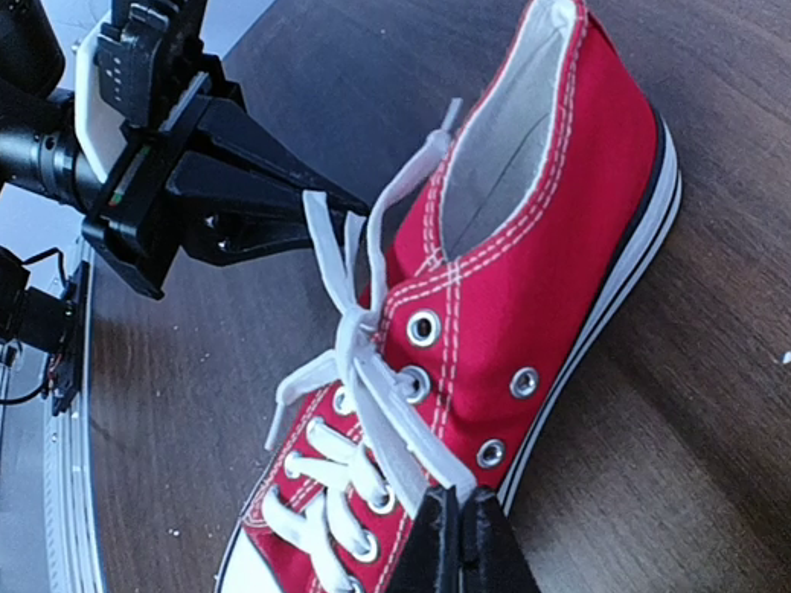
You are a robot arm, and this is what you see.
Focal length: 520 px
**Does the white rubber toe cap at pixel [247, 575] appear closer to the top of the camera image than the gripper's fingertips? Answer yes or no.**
No.

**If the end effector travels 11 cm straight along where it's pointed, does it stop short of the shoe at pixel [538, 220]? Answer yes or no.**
No

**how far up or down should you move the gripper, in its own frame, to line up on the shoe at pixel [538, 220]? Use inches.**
Move the gripper 1.5 in up.

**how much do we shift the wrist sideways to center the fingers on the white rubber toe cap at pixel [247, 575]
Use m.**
It comes to 0.071 m to the left.

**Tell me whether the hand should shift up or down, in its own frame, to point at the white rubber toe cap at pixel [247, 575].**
It's down.

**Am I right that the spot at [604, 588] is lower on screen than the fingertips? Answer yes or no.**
Yes.

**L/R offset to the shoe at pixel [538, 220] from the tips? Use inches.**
About 0.7 in to the right.

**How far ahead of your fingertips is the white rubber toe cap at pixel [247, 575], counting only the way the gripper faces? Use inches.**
About 0.7 in, forward only.

